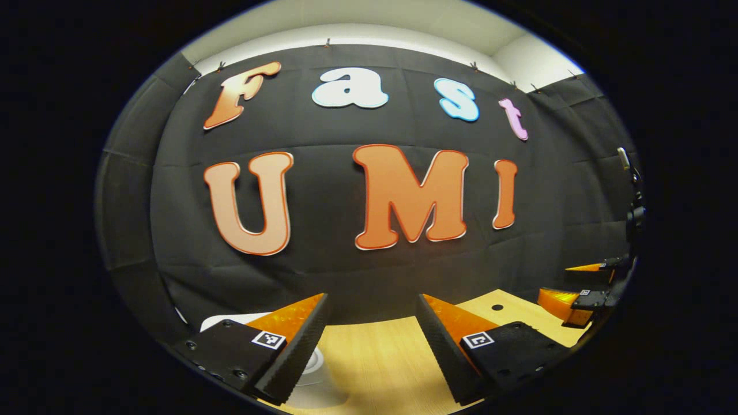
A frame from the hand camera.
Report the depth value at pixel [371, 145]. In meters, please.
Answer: Around 0.538 meters.
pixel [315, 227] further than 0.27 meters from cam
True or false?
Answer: True
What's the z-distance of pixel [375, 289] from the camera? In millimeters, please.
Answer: It's 605 millimeters away.
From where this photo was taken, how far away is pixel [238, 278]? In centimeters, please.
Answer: The depth is 51.5 centimeters.
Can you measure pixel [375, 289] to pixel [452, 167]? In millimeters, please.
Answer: roughly 565 millimeters
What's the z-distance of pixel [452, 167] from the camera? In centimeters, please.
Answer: That's 59.6 centimeters.
